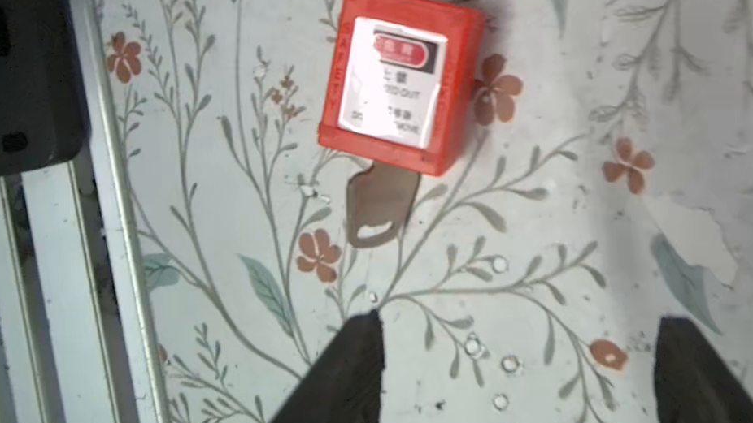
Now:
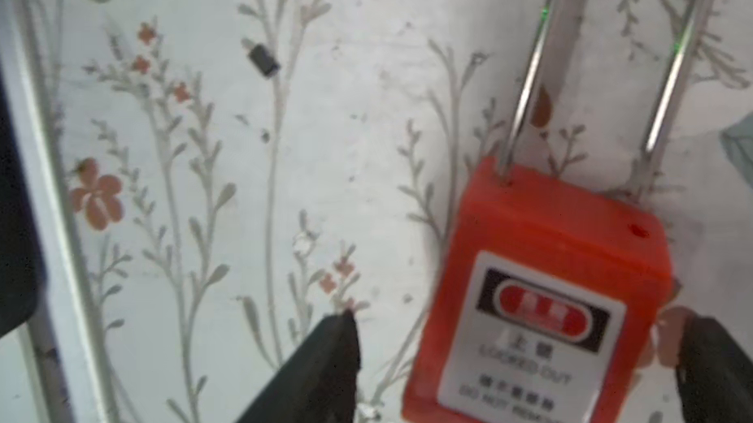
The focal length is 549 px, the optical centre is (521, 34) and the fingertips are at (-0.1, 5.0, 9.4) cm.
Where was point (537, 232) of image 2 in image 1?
[390, 0]
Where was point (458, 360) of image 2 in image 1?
[349, 94]
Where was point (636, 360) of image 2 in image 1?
[469, 96]
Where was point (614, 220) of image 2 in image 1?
[447, 4]
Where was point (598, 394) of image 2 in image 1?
[436, 100]
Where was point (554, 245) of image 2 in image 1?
[401, 6]
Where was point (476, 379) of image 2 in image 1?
[361, 106]
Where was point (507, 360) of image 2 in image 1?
[380, 88]
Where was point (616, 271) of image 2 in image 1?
[438, 16]
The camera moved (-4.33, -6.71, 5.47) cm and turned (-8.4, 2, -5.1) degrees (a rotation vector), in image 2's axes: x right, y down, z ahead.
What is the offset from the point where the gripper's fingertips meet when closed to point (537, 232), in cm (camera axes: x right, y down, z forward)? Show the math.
Match in image 1: (390, 0)
Lens distortion: small
Corrected for the turn = (390, 0) rotated by (8.4, -2, 5.1) degrees = (374, -96)
Disparity in y = -96 - 232 = -328 px
Pixels from centre = -96 - 34 = -130 px
Depth = (focal length * move down - pixels from centre * move ahead) / disparity = (549 * (-6.71) - (-130) * 5.47) / (-328) = (-3683.79 - (-711.1)) / (-328) = -2972.69 / (-328) = 9.1 cm
Right of the camera: about 0.3 cm
Down from the camera: about 3.1 cm
Offset = (right, down, depth) - fingertips = (0.3, 3.1, 9.1) - (-0.1, 5.0, 9.4) = (0.4, -1.9, -0.3) cm
Between the fingers? no
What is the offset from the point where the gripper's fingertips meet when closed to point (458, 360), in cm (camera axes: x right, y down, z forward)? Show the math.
Match in image 1: (349, 94)
Lens distortion: small
Corrected for the turn = (349, 94) rotated by (8.4, -2, 5.1) degrees = (327, -3)
Disparity in y = -3 - 360 = -363 px
Pixels from centre = -3 - 34 = -37 px
Depth = (focal length * move down - pixels from centre * move ahead) / disparity = (549 * (-6.71) - (-37) * 5.47) / (-363) = (-3683.79 - (-202.39)) / (-363) = -3481.4 / (-363) = 9.6 cm
Right of the camera: about -1.1 cm
Down from the camera: about 5.3 cm
Offset = (right, down, depth) - fingertips = (-1.1, 5.3, 9.6) - (-0.1, 5.0, 9.4) = (-1.0, 0.3, 0.2) cm
Between the fingers? yes
